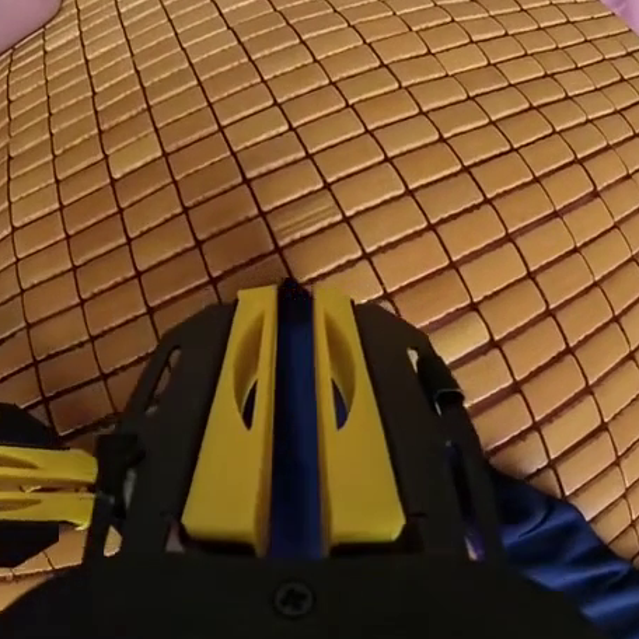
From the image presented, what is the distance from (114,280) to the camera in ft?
0.619

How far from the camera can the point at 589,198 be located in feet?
0.635

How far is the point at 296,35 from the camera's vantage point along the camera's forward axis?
218mm

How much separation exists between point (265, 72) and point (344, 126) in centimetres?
6.6

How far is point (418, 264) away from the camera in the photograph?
0.613 ft

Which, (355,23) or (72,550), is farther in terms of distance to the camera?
(355,23)

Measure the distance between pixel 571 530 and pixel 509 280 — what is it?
12.6 cm

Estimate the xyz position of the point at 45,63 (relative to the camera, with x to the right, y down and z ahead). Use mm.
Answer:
(-218, -202, 225)

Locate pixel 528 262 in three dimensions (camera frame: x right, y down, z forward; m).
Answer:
(0.108, -0.028, 0.186)

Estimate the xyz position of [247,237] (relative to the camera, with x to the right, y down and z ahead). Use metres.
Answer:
(-0.036, -0.041, 0.191)

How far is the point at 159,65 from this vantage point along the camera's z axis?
0.217m

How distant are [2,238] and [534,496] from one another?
327mm

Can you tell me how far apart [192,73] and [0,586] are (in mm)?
341

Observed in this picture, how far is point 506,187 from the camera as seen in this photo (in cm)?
19.4

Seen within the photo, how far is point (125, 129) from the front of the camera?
0.681ft

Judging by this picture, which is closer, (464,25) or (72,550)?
(72,550)

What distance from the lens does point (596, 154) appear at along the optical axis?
0.650ft

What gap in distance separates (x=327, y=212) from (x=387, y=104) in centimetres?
8.0

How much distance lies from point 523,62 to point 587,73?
5.6 cm

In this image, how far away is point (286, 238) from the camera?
0.625ft
